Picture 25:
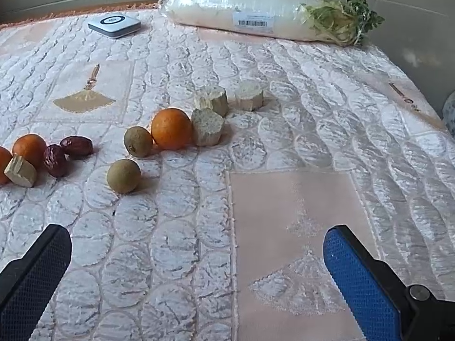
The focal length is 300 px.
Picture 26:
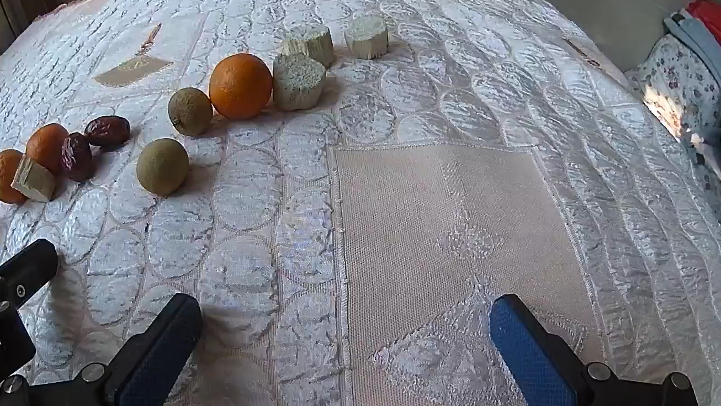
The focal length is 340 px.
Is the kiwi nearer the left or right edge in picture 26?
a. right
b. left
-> b
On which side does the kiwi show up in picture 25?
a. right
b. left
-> b
